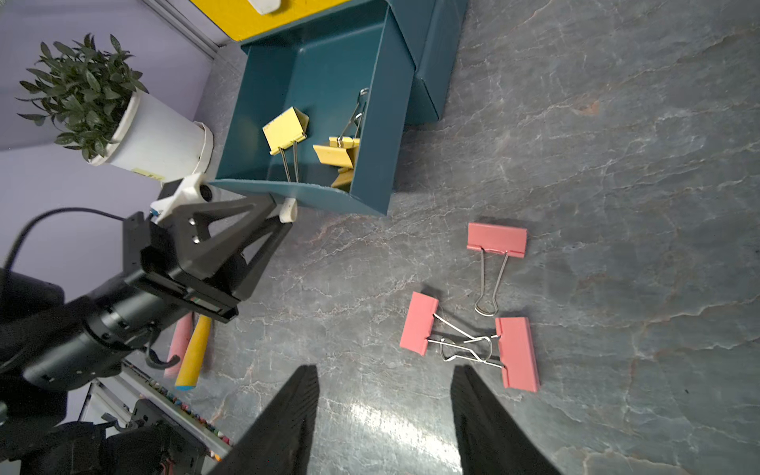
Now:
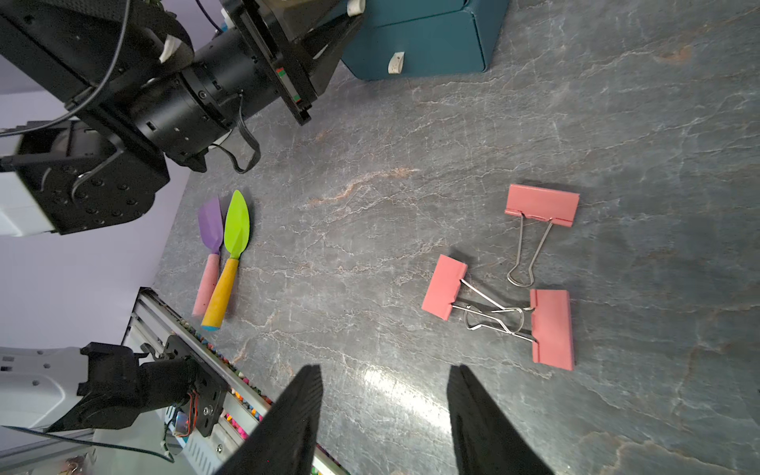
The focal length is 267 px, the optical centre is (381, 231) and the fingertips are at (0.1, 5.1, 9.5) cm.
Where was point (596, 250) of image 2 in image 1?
[546, 277]
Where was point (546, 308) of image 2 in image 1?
[510, 335]
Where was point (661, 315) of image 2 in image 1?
[604, 331]
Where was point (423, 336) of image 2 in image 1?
[404, 372]
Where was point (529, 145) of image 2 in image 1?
[482, 185]
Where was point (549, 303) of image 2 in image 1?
[512, 330]
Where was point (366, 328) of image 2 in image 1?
[349, 370]
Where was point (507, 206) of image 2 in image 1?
[468, 242]
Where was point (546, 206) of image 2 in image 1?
[501, 241]
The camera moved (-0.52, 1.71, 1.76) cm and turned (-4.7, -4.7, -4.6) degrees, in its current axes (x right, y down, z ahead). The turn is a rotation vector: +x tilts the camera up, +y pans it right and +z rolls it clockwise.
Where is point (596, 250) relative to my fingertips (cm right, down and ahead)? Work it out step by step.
Same point in image 1: (546, 277)
Lens distortion: small
Corrected for the turn = (546, 277) rotated by (4.7, 4.7, 4.6) degrees = (572, 271)
Disparity in x = 572 - 596 = -24 px
Pixels from centre = 572 - 381 = 191 px
Depth = (focal length * move right - pixels from centre * move ahead) / disparity = (267 * (-0.52) - 191 * 1.76) / (-24) = (-138.84 - 336.16) / (-24) = -475 / (-24) = 19.8 cm
Right of the camera = (x - centre x) * depth / focal length = (596 - 381) * 19.8 / 267 = 15.9 cm
Down from the camera = (y - centre y) * depth / focal length = (250 - 231) * 19.8 / 267 = 1.4 cm
Offset = (right, down, depth) - fingertips = (15.9, 1.4, 19.8) - (0.1, 5.1, 9.5) = (15.8, -3.7, 10.3) cm
Would the fingertips close on that exact spot? no
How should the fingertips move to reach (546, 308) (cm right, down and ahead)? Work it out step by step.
Same point in image 1: (510, 335)
Lens distortion: small
Corrected for the turn = (510, 335) rotated by (4.7, 4.7, 4.6) degrees = (526, 325)
Disparity in x = 526 - 546 = -20 px
Pixels from centre = 526 - 381 = 145 px
Depth = (focal length * move right - pixels from centre * move ahead) / disparity = (267 * (-0.52) - 145 * 1.76) / (-20) = (-138.84 - 255.2) / (-20) = -394.04 / (-20) = 19.7 cm
Right of the camera ≈ 12.1 cm
Down from the camera ≈ 5.3 cm
Offset = (right, down, depth) - fingertips = (12.1, 5.3, 19.7) - (0.1, 5.1, 9.5) = (12.0, 0.2, 10.2) cm
Would the fingertips close on that exact spot? no
